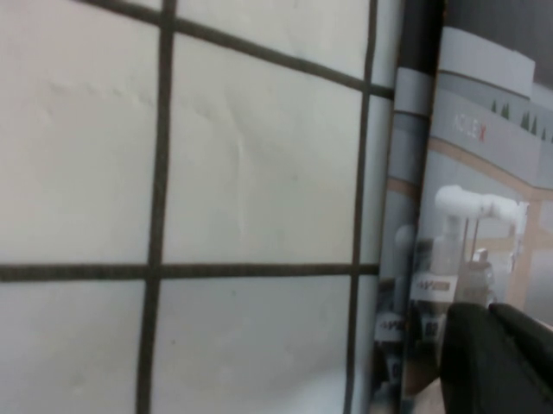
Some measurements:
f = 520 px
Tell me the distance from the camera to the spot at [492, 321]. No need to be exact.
0.10m
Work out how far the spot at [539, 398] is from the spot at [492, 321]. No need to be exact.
0.03m
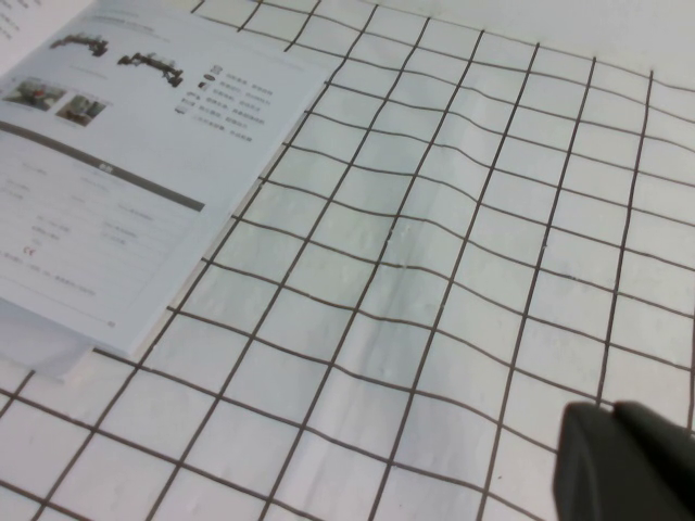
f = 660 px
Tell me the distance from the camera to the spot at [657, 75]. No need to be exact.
0.54m
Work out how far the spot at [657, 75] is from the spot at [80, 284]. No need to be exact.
0.47m
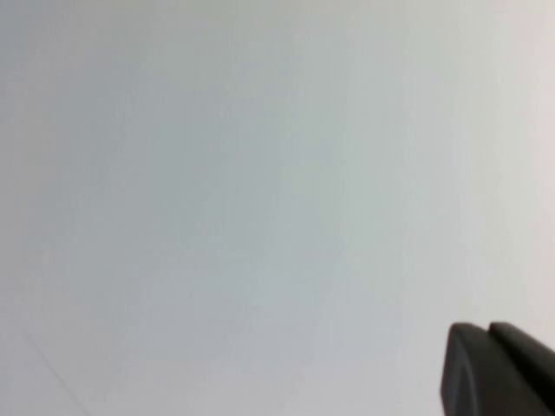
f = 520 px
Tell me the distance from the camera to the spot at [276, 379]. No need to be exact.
0.57m
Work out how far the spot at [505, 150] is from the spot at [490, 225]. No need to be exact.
0.08m
